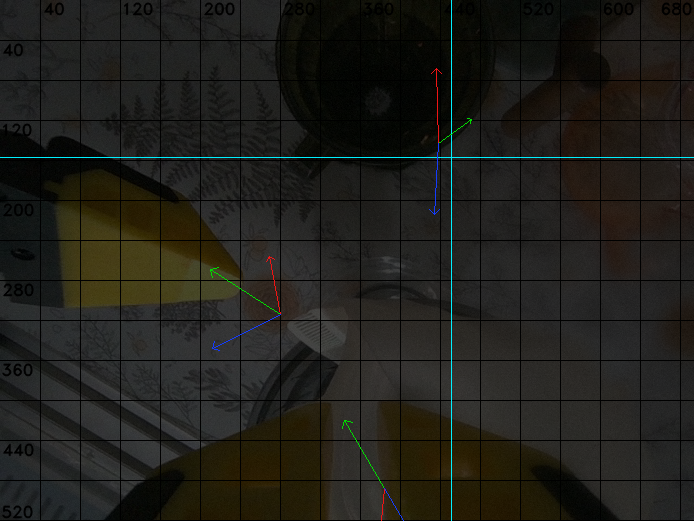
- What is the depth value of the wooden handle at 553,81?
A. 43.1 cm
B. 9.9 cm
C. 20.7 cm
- C. 20.7 cm
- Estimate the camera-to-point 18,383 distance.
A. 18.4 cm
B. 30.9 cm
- B. 30.9 cm
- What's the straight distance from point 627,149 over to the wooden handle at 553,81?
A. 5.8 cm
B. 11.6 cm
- B. 11.6 cm
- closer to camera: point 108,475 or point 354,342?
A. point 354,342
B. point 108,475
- A. point 354,342
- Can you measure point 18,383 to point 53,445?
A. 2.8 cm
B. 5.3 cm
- B. 5.3 cm
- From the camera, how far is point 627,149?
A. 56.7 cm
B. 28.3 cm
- B. 28.3 cm
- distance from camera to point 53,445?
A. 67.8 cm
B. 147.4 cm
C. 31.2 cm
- C. 31.2 cm
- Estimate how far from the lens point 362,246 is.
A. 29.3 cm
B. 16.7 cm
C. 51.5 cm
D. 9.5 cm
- A. 29.3 cm
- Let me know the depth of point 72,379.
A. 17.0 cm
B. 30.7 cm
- B. 30.7 cm
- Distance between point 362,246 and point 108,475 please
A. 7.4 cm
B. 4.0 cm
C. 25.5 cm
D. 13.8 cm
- C. 25.5 cm
